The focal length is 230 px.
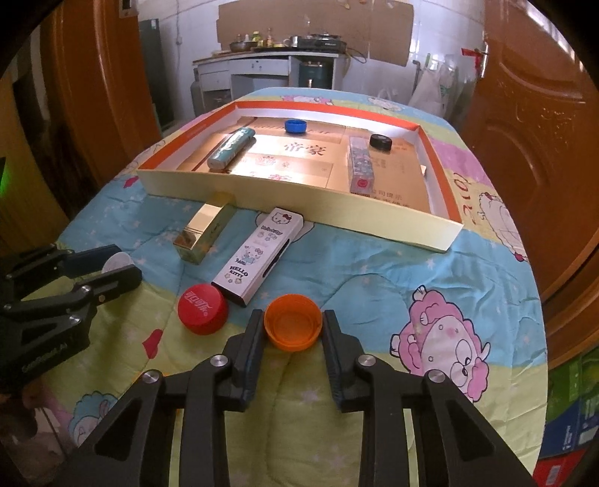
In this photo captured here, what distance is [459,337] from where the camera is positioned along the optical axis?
0.383ft

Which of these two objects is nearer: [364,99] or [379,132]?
[379,132]

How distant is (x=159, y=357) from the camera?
0.112 meters

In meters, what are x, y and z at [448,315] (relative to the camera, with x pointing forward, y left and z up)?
(0.127, -0.103, -0.040)

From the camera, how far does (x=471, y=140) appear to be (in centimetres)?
65.6

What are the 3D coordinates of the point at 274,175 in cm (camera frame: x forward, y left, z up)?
(21.6, 2.1, 7.9)

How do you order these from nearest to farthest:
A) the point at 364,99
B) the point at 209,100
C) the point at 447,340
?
1. the point at 447,340
2. the point at 364,99
3. the point at 209,100

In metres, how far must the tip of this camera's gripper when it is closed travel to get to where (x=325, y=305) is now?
0.019

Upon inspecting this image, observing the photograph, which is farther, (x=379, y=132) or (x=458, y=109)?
(x=458, y=109)

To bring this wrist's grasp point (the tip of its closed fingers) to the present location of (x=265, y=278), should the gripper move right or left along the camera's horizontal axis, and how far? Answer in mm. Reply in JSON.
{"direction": "left", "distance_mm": 20}

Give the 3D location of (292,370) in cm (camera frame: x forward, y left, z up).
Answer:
(11.1, 0.2, -6.0)

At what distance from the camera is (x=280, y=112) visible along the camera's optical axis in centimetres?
31.6

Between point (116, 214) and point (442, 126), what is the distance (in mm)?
638

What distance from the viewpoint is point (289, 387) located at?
0.346 ft

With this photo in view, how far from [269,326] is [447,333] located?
4.41 inches

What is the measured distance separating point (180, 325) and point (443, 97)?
156.0 centimetres

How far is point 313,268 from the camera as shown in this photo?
0.151m

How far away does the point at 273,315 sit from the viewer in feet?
0.394

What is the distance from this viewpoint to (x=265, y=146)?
0.252 meters

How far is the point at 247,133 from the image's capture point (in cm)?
25.3

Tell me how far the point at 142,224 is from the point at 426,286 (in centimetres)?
24.1

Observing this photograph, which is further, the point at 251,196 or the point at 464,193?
the point at 464,193

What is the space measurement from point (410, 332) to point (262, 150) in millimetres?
235

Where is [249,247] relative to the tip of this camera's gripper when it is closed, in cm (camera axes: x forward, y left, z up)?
(2.1, 3.1, 4.3)

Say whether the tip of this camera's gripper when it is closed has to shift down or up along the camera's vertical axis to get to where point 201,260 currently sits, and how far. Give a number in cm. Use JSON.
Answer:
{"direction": "up", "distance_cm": 3.3}

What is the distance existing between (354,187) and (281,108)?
0.219m

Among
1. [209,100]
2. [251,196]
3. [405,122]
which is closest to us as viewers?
[251,196]
